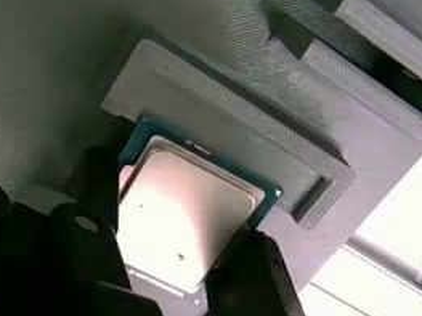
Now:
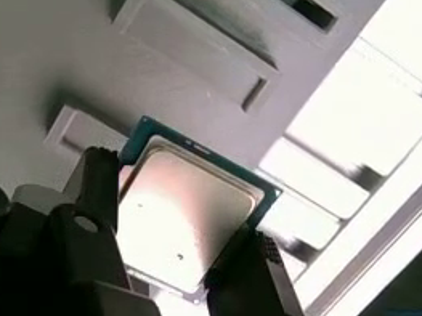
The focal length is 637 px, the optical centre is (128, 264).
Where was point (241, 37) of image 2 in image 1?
[293, 115]
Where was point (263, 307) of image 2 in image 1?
on the gripper
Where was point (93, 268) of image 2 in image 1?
on the gripper
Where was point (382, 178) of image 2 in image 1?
out of view
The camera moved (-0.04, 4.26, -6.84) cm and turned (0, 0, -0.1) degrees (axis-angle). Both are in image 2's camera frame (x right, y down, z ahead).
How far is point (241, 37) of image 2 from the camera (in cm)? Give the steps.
Match in image 1: (293, 115)
Lens distortion: small
Without the rotation = (293, 115) rotated by (0, 0, 0.1) degrees = (293, 115)
Parallax in y = 115 - 37 = 78 px
Pixels from centre = 115 - 264 = -149 px
Depth = (focal length · move down - pixels from centre · move ahead) / parallax = (637 · 4.26 - (-149) · (-6.84)) / 78 = (2713.62 - 1019.16) / 78 = 1694.46 / 78 = 21.7 cm
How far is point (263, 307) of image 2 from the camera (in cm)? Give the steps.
Match in image 1: it moves with the camera, so can't triangulate
Estimated depth ≈ 13.5 cm
